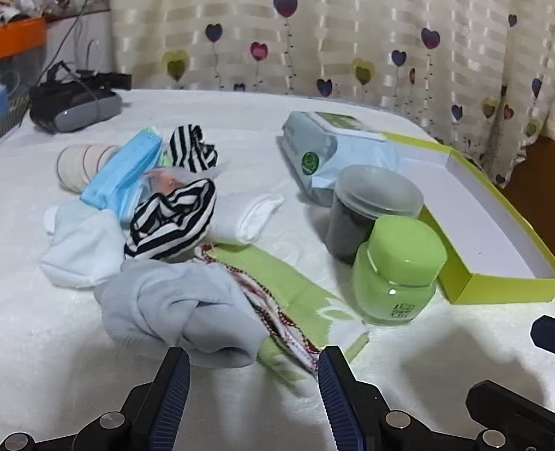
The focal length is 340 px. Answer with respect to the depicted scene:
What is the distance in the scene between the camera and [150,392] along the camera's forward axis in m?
0.081

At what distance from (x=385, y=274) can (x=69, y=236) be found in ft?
0.647

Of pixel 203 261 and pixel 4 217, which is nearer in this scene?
pixel 203 261

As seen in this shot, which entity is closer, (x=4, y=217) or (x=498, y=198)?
(x=4, y=217)

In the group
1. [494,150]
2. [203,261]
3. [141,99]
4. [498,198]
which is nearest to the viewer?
[203,261]

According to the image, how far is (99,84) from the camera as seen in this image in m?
0.450

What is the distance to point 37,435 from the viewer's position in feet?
0.373

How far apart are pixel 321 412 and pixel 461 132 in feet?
3.418

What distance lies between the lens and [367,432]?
0.069 meters

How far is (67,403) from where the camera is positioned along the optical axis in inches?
5.25

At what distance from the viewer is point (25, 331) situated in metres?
0.161

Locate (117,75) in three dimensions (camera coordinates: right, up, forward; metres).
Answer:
(-0.251, 0.251, 0.462)

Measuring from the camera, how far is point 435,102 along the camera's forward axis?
910 millimetres

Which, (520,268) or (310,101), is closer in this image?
(520,268)

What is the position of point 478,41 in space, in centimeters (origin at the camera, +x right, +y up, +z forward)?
(59.7, 56.1, 75.8)

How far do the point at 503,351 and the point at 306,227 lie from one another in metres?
0.195

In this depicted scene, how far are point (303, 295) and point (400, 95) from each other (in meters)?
0.845

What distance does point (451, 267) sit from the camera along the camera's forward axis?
24.0 cm

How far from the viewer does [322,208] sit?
0.317 metres

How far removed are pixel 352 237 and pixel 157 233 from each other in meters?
0.137

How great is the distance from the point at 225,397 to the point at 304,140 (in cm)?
25.9

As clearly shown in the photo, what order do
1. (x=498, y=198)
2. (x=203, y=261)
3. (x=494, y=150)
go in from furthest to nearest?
(x=494, y=150), (x=498, y=198), (x=203, y=261)

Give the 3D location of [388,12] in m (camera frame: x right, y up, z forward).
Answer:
(0.286, 0.544, 0.693)
